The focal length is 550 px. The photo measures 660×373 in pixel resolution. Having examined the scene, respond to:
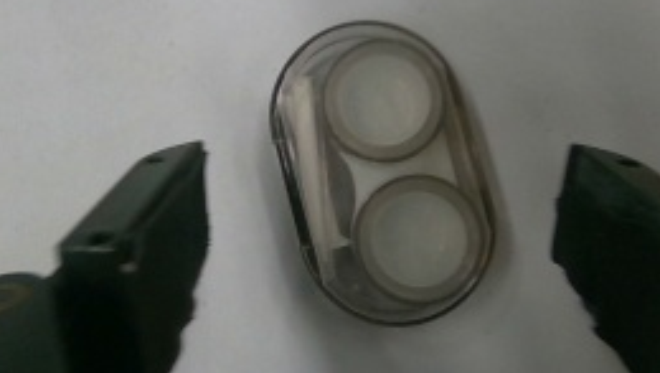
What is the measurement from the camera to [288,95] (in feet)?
0.392

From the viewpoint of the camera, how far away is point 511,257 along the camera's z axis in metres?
0.131

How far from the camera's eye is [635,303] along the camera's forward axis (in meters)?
0.079

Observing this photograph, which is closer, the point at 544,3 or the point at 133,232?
the point at 133,232

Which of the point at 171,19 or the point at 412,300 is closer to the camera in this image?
the point at 412,300

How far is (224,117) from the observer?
13.4cm

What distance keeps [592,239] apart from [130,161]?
10.3 centimetres

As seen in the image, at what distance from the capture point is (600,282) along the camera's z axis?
88 mm

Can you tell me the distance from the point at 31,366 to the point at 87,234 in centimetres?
1.8

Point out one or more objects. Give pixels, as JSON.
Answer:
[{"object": "small clear oval case", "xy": [379, 173]}]

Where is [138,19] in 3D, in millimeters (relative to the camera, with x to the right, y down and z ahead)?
(-48, -42, 135)

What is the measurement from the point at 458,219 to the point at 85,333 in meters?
0.073

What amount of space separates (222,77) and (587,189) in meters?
0.085

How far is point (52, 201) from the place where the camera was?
5.33 inches

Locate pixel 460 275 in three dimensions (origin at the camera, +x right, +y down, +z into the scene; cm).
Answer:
(2.6, 1.8, 11.3)

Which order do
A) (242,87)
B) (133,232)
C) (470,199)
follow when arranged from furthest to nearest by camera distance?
1. (242,87)
2. (470,199)
3. (133,232)

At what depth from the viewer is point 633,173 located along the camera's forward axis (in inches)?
3.41

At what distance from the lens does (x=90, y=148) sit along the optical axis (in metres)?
0.135
